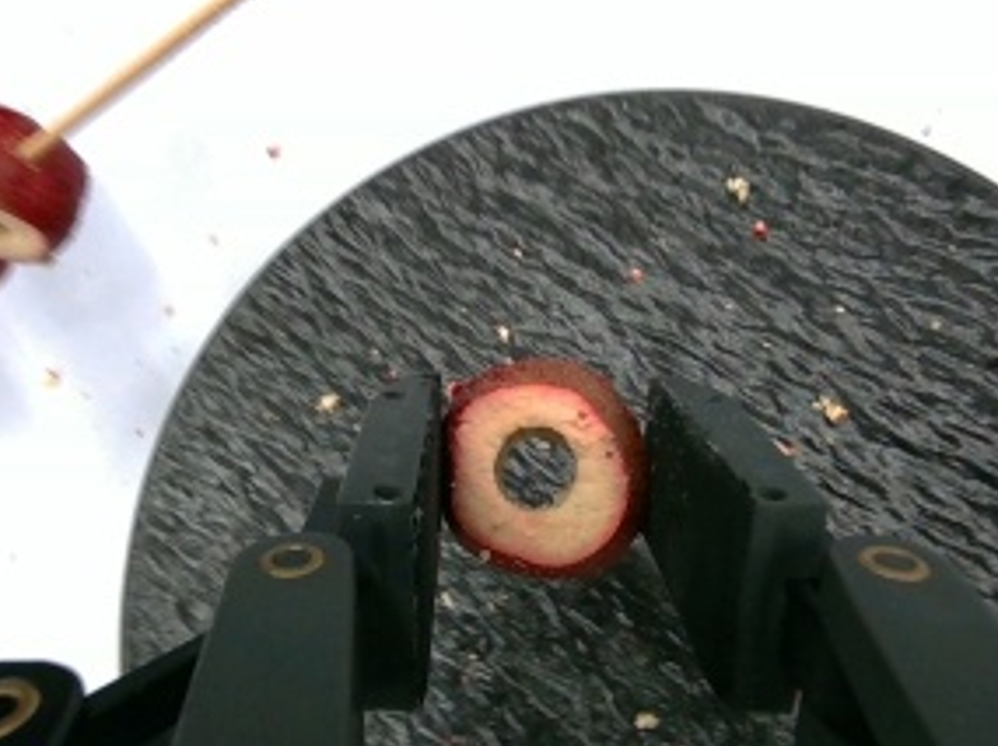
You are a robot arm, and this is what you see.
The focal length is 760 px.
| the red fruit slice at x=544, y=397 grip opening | 0.022m |
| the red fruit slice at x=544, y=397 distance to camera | 0.084m |
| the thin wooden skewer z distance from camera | 0.133m |
